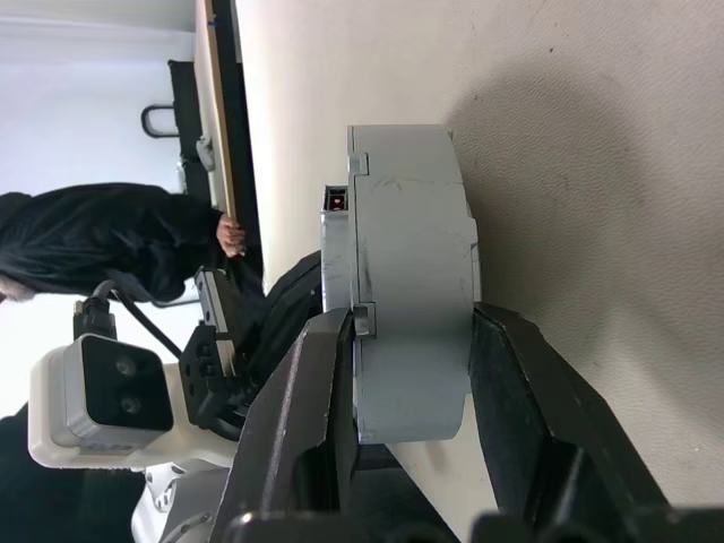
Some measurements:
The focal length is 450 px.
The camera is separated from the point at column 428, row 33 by 155 millimeters.
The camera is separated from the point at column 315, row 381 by 70 millimeters.
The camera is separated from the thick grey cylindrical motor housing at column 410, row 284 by 91 millimeters.
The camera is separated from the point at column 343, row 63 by 234 millimeters.
